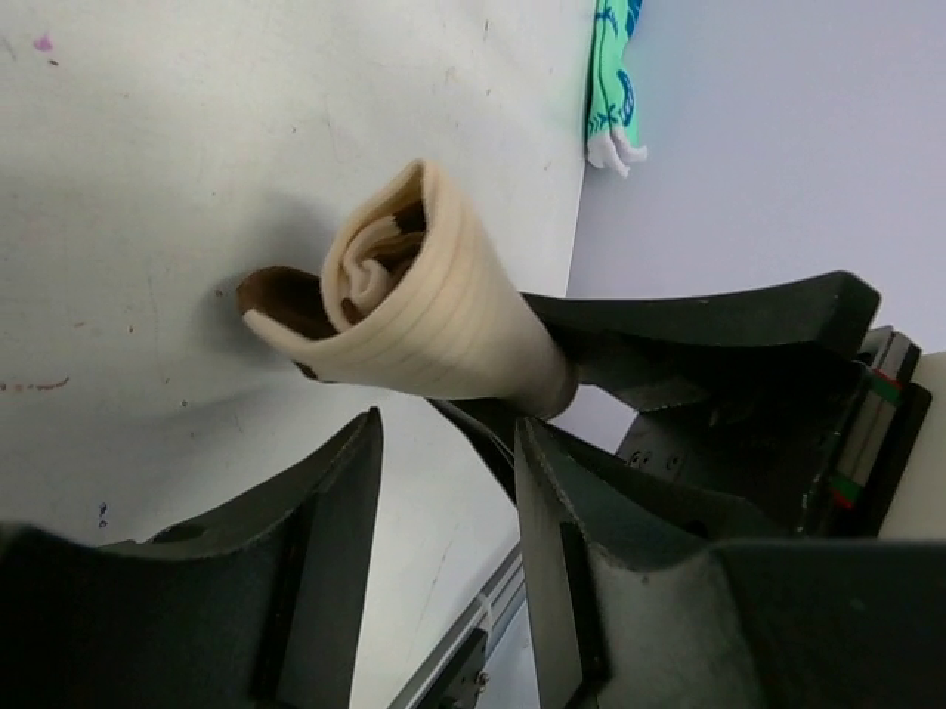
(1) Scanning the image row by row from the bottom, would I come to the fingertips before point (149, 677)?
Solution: No.
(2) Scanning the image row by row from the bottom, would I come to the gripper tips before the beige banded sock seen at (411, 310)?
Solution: Yes.
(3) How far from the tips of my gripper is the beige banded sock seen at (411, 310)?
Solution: 39 millimetres.
